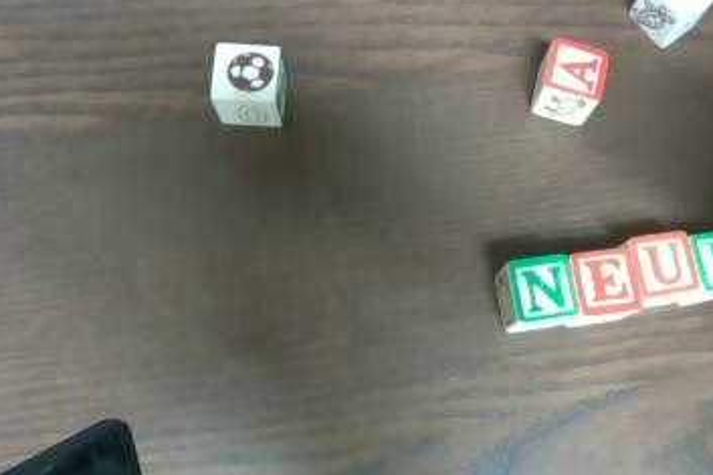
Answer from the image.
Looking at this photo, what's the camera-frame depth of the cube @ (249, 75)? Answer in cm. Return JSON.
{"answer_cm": 30.8}
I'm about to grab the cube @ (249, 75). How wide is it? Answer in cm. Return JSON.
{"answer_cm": 3.3}
